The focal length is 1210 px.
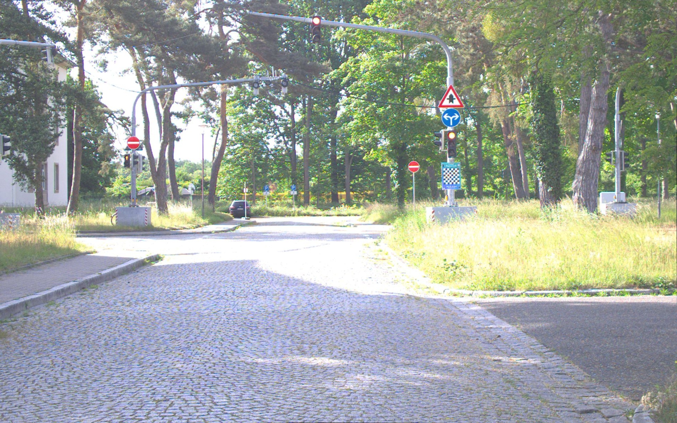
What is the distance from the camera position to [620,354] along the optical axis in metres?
11.6

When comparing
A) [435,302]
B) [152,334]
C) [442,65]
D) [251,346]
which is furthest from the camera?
[442,65]

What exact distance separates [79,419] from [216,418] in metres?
0.94

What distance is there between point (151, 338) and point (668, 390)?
5.64 m

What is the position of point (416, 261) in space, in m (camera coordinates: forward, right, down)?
(27.66, 1.83, 1.24)

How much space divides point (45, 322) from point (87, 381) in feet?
17.3

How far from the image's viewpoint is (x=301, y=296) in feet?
58.6

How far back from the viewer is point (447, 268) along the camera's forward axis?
20736mm

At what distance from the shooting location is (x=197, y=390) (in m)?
9.30

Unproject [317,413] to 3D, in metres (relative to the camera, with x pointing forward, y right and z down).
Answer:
(8.50, -0.13, 1.44)

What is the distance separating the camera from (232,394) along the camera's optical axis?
912cm

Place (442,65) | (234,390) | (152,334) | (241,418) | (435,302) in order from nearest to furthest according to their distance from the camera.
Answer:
1. (241,418)
2. (234,390)
3. (152,334)
4. (435,302)
5. (442,65)

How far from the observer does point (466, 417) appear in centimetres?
844

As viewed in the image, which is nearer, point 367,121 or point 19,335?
point 19,335

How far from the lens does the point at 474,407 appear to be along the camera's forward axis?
28.9 feet

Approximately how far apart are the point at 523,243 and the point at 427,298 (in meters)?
6.69

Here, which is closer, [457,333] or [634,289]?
[457,333]

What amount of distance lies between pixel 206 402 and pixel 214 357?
7.86ft

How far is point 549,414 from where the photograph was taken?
872 centimetres

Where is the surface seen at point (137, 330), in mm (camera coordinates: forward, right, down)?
(13587, -2233, 1381)

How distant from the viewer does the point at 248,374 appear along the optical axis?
33.5ft

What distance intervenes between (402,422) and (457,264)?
1297 centimetres

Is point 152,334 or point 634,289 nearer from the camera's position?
point 152,334
